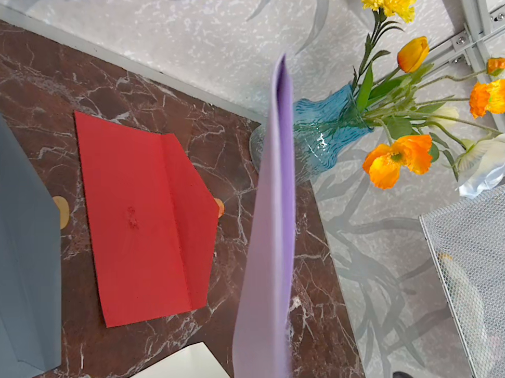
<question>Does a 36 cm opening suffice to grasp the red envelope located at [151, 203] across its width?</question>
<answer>Yes</answer>
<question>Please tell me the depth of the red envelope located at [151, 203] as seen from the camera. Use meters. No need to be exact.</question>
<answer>It's roughly 0.42 m from the lens.</answer>
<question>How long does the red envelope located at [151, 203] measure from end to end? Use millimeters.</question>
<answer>About 219 mm, I think.</answer>
